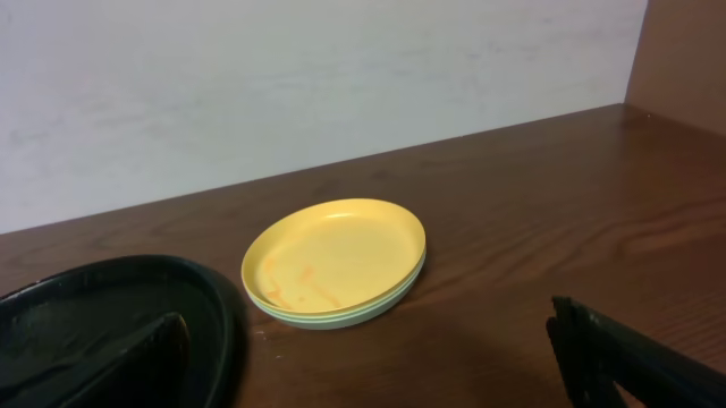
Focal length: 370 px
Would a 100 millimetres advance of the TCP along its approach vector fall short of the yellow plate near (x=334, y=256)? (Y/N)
Y
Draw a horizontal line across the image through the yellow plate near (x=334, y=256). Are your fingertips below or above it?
below
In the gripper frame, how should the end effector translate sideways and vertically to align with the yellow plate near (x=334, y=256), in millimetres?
left by 29; down by 147
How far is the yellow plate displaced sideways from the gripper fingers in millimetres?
left by 29
